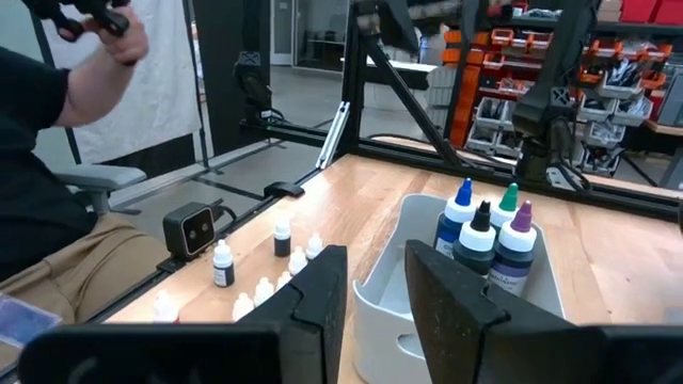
Camera-to-point [647, 121] range, in m? Answer in JSON.
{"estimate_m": 1.67}
What is the range offset of point [222, 108] behind point [517, 233], in m? Answer in JSON.
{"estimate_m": 2.41}
Between point [24, 217] and point [222, 108], how far is it, in m? Answer in JSON.
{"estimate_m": 2.28}
